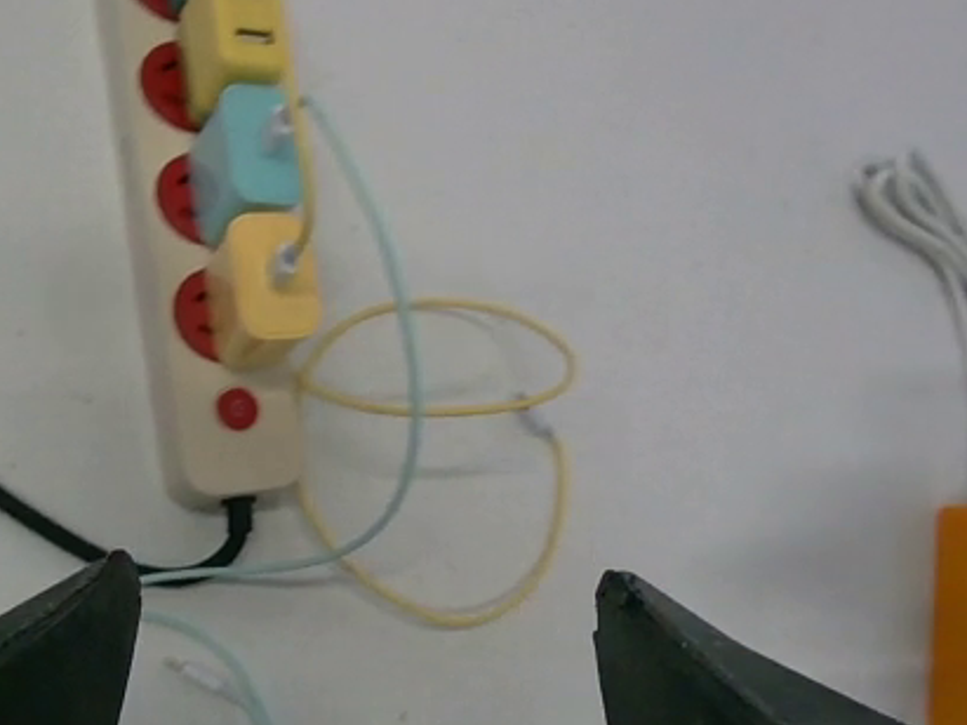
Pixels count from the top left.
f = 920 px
Which is closer to the fingertips of the gripper in this image, the light blue plug at pixel 243,158 or the yellow plug at pixel 262,295?

the yellow plug

Will the fingertips stop short of the cream power strip if the gripper is pushed forward 40 centimetres?

no

The cream power strip doesn't move. Which direction in the frame, up or down, does the light blue plug at pixel 243,158 have to travel to reach it?

down

Should the gripper move to the right or to the left in order to pull away from the cream power strip?

right

